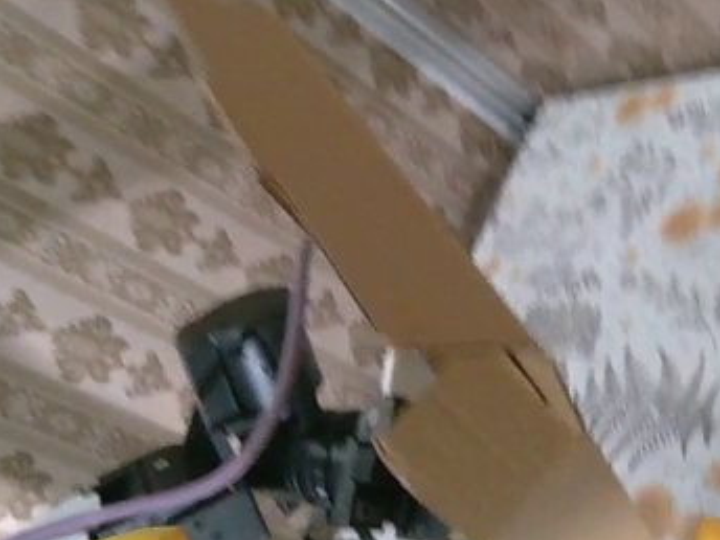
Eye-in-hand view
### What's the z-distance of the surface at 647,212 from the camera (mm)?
690 mm, roughly.

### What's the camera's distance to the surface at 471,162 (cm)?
Depth: 97.8 cm.

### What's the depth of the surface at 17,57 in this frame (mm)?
The surface at 17,57 sits about 762 mm away.

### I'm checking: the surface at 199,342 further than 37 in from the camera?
No.

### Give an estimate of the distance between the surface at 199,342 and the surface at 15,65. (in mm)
I get 451 mm.

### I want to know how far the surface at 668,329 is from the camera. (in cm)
Close to 60.8 cm.

